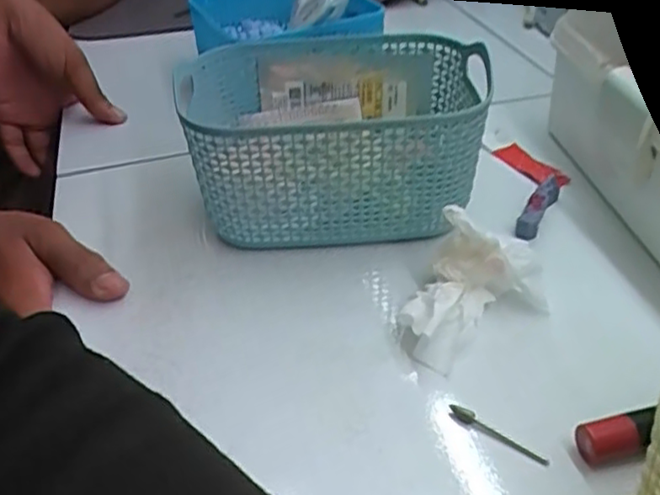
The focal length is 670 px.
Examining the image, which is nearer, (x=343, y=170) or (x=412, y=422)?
(x=412, y=422)

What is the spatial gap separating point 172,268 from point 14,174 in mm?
470

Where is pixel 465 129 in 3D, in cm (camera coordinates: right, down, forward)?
(6.9, -6.0, 34.5)

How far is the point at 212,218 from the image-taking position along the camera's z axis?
14.92 inches

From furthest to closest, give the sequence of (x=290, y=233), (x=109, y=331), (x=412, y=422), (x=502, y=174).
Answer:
(x=502, y=174) > (x=290, y=233) > (x=109, y=331) > (x=412, y=422)

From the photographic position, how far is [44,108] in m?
0.559

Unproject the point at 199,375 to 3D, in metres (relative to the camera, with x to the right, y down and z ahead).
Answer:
(-0.062, 0.061, 0.320)

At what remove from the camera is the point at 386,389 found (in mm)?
312

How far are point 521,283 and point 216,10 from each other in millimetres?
361

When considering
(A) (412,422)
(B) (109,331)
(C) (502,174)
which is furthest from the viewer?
(C) (502,174)

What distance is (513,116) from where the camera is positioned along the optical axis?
19.28 inches

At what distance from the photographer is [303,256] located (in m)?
0.377

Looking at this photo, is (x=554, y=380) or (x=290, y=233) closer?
(x=554, y=380)

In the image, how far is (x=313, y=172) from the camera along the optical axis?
1.136 feet

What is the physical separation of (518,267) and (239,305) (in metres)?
0.144

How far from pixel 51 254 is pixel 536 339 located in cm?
25.8

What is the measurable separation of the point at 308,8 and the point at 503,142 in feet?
0.606

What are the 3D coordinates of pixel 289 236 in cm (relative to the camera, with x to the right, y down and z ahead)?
(-2.3, -0.6, 37.7)

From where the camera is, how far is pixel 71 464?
19.7cm

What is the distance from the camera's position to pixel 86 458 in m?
0.199

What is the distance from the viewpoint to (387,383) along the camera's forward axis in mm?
314

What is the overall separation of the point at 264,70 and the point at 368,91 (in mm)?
67

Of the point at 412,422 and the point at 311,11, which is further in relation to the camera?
the point at 311,11
